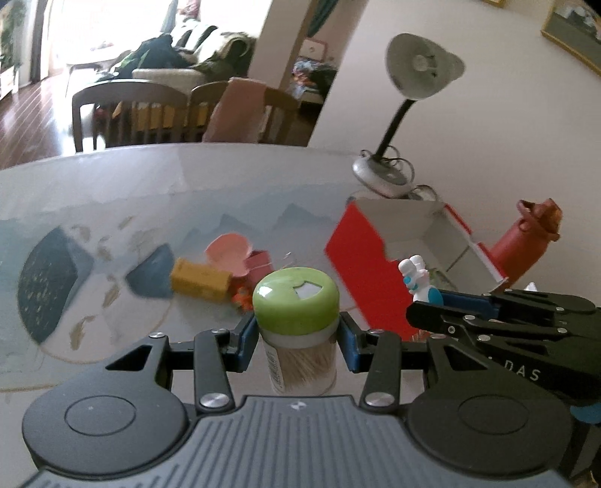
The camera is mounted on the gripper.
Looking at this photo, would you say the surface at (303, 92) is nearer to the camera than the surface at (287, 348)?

no

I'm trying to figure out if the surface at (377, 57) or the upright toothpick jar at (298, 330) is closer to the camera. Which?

the upright toothpick jar at (298, 330)

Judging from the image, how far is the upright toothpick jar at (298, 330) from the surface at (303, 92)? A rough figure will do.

3586 mm

